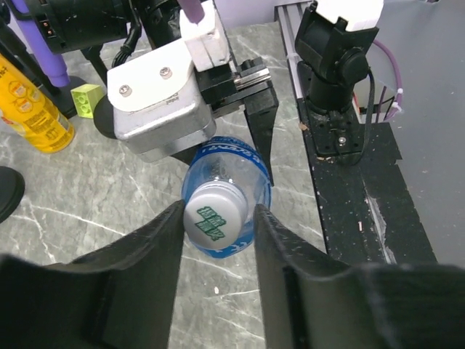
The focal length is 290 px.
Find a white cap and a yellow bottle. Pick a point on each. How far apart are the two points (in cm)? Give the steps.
White cap: at (216, 207), depth ≈ 13.3 cm
Yellow bottle: at (30, 112), depth ≈ 40.1 cm
Offset in the image plane ≈ 30.0 cm
Depth offset = 40.1 − 13.3 = 26.8 cm
Total distance = √(offset in the image plane² + depth offset²) = √(30.0² + 26.8²) = 40.2 cm
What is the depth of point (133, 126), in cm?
12.1
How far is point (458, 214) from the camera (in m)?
0.340
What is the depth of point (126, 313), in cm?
6.3
